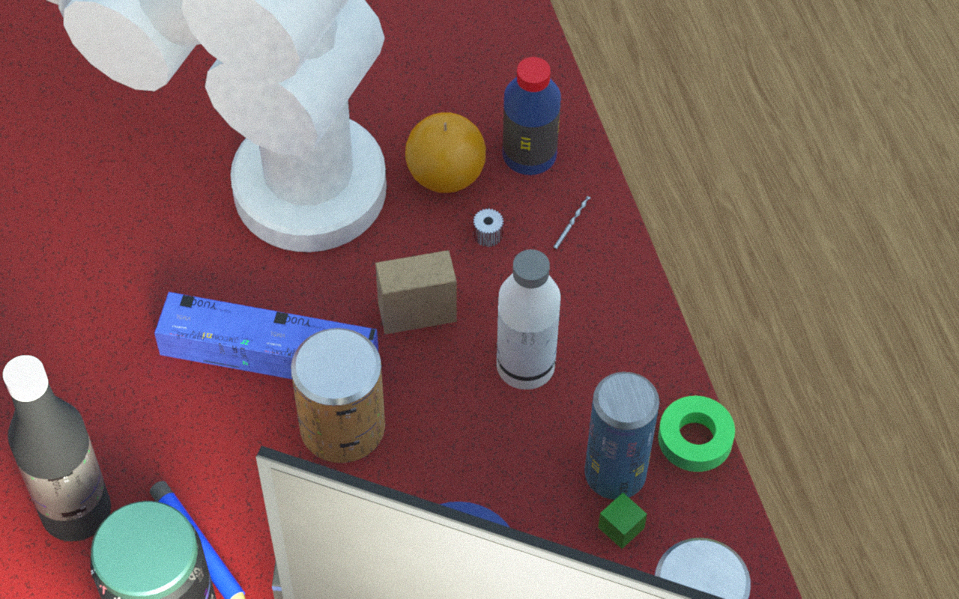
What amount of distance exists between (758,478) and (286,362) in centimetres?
116.4

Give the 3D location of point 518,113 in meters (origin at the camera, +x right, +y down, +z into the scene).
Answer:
(0.035, -0.169, 1.756)

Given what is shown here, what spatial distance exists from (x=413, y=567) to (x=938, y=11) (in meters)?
2.205

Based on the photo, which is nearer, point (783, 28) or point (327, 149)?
point (327, 149)

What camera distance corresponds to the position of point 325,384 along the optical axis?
1.578 metres

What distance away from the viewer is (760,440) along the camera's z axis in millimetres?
2718

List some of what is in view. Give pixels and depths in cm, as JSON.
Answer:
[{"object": "box", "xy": [416, 292], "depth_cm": 168.4}, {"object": "jar", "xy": [149, 555], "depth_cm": 146.4}]

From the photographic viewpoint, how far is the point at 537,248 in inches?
70.21

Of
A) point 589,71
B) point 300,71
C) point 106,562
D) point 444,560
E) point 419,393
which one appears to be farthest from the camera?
point 589,71

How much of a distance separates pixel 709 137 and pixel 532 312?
1.460m

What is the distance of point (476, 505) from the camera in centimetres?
161.6

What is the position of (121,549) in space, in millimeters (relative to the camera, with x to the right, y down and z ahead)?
(-272, 190, 1467)

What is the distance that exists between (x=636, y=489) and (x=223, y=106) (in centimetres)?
48.0

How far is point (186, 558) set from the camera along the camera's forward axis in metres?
1.463

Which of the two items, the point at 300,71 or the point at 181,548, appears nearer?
the point at 181,548

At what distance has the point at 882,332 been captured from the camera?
281.5cm

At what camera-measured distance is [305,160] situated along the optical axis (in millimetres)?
1707

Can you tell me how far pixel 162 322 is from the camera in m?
1.691
